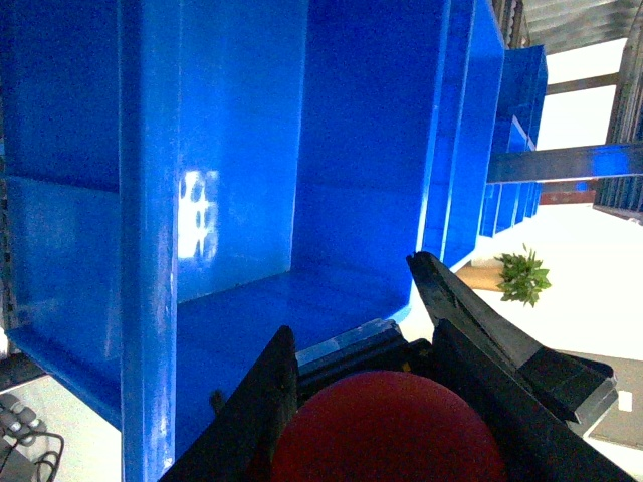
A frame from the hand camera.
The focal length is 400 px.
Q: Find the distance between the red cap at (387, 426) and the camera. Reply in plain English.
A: The camera is separated from the red cap at (387, 426) by 2.5 inches.
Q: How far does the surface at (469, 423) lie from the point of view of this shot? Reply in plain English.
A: The z-distance from the camera to the surface at (469, 423) is 2.6 inches.
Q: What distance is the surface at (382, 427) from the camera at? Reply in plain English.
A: In this image, the depth of the surface at (382, 427) is roughly 2.5 inches.
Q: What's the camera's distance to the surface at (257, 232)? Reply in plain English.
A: In this image, the depth of the surface at (257, 232) is roughly 17.6 inches.
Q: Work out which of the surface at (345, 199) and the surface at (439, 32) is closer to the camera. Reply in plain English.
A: Between the surface at (439, 32) and the surface at (345, 199), the nearer to the camera turns out to be the surface at (439, 32).
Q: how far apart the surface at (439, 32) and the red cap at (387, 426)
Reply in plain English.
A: The segment joining the surface at (439, 32) and the red cap at (387, 426) has a length of 16.5 inches.
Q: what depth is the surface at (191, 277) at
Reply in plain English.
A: The range from the camera to the surface at (191, 277) is 15.0 inches.
